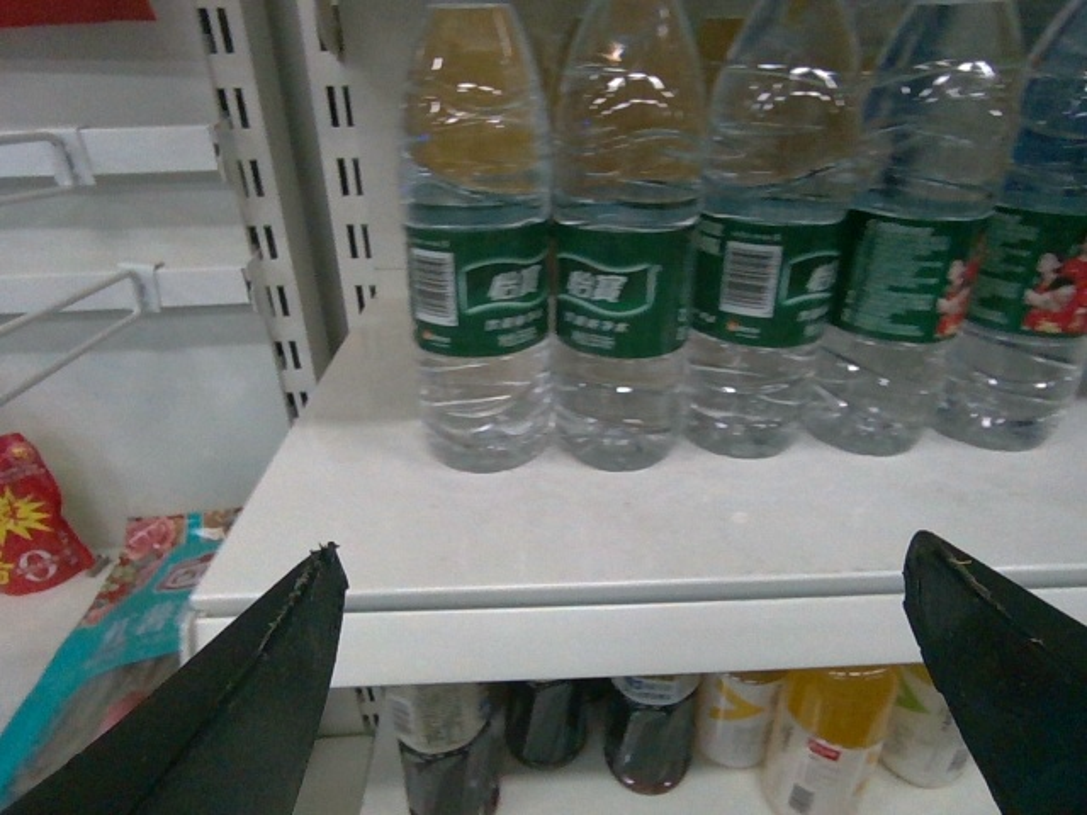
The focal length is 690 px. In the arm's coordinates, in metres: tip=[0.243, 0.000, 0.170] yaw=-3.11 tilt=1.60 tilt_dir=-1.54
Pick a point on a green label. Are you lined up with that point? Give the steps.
Green label: at (478, 281)
Where the gripper would land if lowered vertically: below the image
Error right in the image ≈ -0.039 m
Error up in the image ≈ 0.192 m
Image right, in the arm's axes = (cos(yaw), sin(yaw)) = (cos(-3.11), sin(-3.11)) = (-1.000, -0.032)
Image up, in the arm's axes = (-sin(yaw), cos(yaw)) = (0.032, -1.000)
Move = error right × image right + error up × image up = -0.039 × (-1.000, -0.032) + 0.192 × (0.032, -1.000) = (0.045, -0.191) m
Target = tip + move = (0.243, 0.000) + (0.045, -0.191) = (0.288, -0.191) m
Length of the move = √(0.045² + (-0.191)²) = 0.196 m
Lined up (within 0.02 m)? 0.196 ≥ 0.02, so no
